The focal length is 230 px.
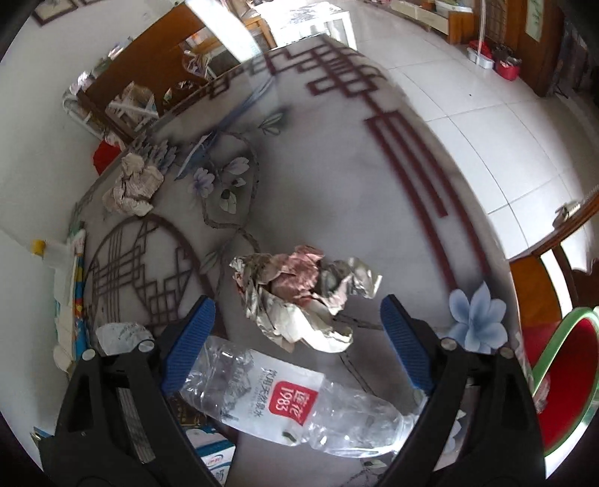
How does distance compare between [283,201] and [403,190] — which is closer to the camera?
[403,190]

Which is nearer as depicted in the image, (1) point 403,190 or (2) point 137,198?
(1) point 403,190

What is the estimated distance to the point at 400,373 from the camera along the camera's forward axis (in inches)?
5.10

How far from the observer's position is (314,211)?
0.633ft

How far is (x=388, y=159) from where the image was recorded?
0.19 m

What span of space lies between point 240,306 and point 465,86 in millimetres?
1767

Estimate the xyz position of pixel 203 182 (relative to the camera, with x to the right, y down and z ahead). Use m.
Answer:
(-0.113, -0.062, 0.254)

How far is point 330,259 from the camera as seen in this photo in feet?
0.57

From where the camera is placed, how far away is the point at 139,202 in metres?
0.26

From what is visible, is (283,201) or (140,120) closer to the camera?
(283,201)

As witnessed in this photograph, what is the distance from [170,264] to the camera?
23.0cm

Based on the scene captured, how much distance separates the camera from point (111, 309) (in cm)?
25.2

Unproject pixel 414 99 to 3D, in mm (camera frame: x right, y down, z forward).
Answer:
(694, -806, 1075)

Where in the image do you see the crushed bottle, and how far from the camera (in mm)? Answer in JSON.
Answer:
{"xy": [300, 408], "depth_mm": 98}

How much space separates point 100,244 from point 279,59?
470 mm

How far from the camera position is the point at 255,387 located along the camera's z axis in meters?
0.11

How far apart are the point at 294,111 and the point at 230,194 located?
0.406ft

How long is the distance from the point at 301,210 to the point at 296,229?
0.02m
